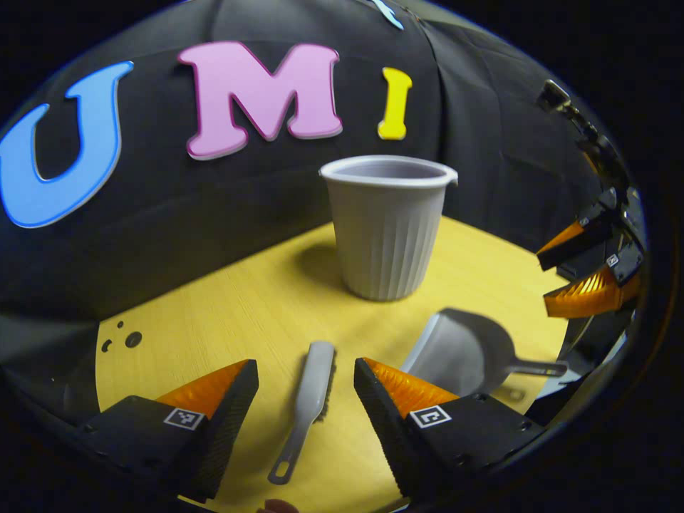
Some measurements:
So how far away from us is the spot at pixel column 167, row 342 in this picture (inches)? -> 11.7
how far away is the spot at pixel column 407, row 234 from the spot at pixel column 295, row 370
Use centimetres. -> 28.3
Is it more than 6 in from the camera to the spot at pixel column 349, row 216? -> yes
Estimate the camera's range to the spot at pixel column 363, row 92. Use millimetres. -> 407
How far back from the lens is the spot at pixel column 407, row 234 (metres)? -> 0.312
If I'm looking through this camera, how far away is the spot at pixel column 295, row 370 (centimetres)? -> 30.5
